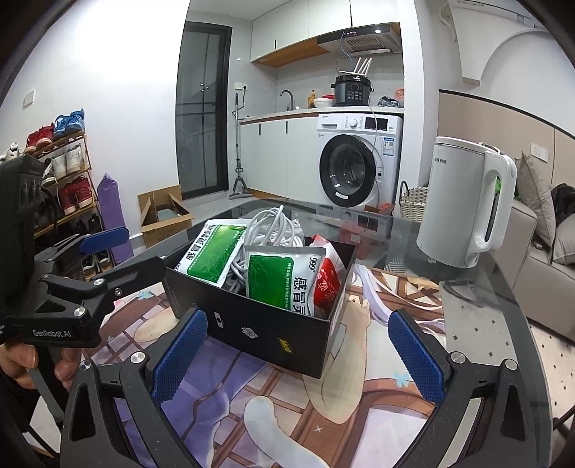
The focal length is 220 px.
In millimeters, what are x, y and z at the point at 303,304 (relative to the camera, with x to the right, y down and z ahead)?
(4, 41, 162)

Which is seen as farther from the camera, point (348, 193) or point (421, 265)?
point (348, 193)

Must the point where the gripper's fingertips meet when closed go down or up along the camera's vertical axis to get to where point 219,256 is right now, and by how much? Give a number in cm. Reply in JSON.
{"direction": "up", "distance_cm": 3.0}

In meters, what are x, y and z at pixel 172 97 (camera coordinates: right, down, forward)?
(-0.877, -1.061, 1.080)

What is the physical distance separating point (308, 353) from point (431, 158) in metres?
1.605

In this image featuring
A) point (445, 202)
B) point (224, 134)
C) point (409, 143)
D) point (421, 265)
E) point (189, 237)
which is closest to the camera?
point (445, 202)

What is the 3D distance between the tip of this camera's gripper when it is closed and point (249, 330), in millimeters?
63

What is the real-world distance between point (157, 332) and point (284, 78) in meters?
2.907

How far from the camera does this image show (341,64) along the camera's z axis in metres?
1.586

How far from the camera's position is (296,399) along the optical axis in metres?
0.149

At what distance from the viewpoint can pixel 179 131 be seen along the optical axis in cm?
176.6

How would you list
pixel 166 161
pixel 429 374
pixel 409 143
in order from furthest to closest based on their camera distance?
pixel 166 161, pixel 409 143, pixel 429 374

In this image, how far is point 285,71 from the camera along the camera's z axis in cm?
204.7

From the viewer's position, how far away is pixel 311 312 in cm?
16.3

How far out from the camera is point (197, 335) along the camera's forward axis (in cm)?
9.3

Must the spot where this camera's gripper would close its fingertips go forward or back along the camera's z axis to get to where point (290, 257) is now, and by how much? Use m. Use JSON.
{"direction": "forward", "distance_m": 0.042}

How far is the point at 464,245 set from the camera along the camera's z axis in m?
0.312

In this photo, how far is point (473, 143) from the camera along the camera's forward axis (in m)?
0.242

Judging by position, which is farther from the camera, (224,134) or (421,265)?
(224,134)

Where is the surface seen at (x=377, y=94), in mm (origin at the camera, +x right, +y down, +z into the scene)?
(696, -1357, 1483)

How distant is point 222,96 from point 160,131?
1.158 metres

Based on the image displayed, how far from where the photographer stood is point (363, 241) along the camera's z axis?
44.5cm

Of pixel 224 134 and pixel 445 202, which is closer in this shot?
pixel 445 202

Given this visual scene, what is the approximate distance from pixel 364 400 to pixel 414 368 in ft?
0.336

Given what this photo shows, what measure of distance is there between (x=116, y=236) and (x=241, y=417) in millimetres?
207

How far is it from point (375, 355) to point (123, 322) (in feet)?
0.958

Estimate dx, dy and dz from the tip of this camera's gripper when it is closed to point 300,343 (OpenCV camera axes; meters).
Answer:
(0.000, 0.032, 0.022)
